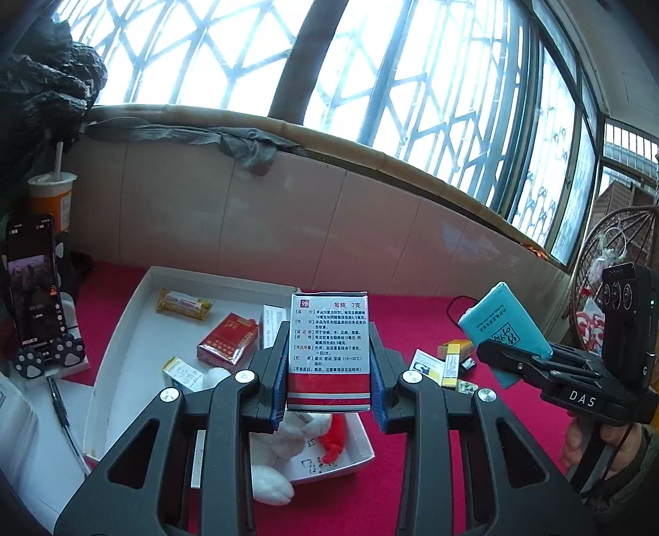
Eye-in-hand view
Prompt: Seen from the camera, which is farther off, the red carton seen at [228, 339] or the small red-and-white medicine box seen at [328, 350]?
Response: Looks like the red carton.

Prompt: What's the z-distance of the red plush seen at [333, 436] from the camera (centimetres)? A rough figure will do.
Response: I'd say 20 centimetres.

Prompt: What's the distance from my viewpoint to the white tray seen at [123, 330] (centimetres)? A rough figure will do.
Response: The camera is 22 centimetres from the white tray seen at [123, 330].

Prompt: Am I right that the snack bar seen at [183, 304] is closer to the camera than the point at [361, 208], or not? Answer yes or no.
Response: yes

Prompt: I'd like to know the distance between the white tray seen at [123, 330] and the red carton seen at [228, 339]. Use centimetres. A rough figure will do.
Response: roughly 13 centimetres

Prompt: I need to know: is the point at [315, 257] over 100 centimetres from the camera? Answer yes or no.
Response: no

